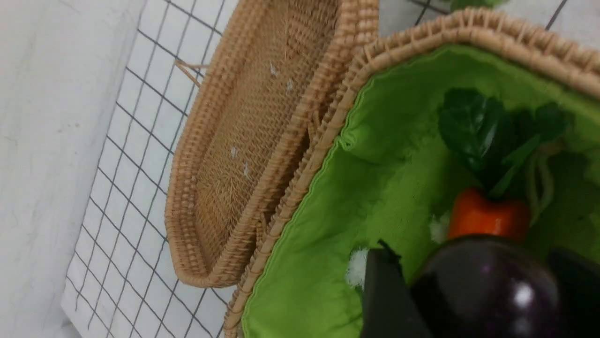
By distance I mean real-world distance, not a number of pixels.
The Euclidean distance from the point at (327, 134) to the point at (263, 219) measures 9 centimetres.
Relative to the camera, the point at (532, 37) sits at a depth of 16 centimetres.
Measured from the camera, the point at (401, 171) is 29 centimetres away.
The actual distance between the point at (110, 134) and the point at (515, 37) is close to 52 centimetres.
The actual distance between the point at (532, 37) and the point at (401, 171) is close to 15 centimetres.
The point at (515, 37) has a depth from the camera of 16 centimetres.
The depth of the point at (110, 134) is 55 centimetres.
